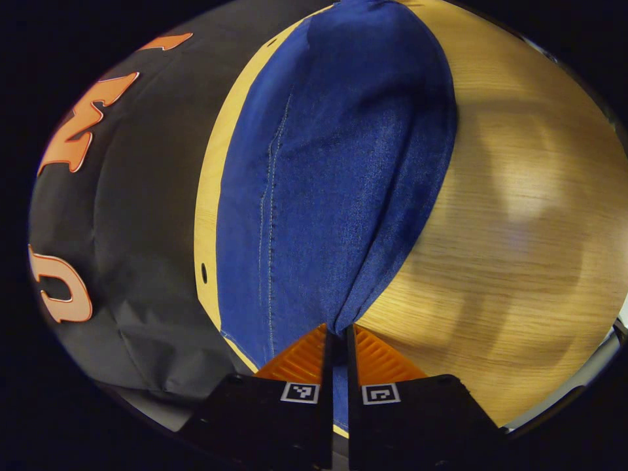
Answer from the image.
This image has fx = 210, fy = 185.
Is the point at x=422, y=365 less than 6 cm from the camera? Nope.
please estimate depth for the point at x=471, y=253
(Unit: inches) 3.1 in.
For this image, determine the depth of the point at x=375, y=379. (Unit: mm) 72 mm.
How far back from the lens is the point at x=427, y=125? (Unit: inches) 3.6 in.
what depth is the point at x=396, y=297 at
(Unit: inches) 4.4 in.
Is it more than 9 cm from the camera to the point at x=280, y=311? Yep.
